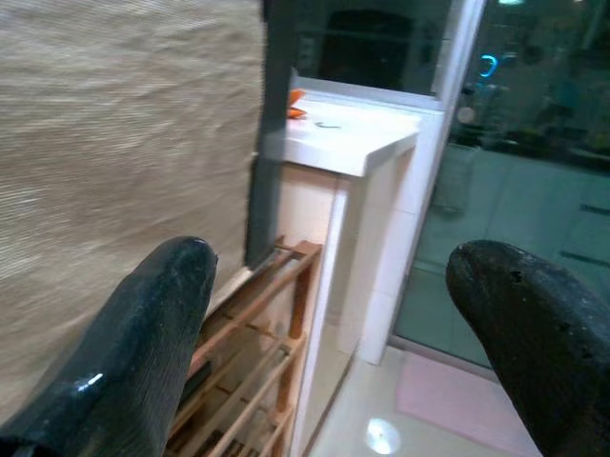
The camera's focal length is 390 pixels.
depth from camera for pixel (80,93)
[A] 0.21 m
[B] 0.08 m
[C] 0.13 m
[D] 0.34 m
[A]
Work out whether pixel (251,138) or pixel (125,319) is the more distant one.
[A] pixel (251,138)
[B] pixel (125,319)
[A]
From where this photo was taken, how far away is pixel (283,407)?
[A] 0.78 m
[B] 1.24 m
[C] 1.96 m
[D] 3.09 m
[A]
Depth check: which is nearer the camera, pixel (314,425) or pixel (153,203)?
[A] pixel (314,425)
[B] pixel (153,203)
[B]
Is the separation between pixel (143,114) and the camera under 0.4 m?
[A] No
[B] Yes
[B]
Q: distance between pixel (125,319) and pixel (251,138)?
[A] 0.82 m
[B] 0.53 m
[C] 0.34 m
[C]
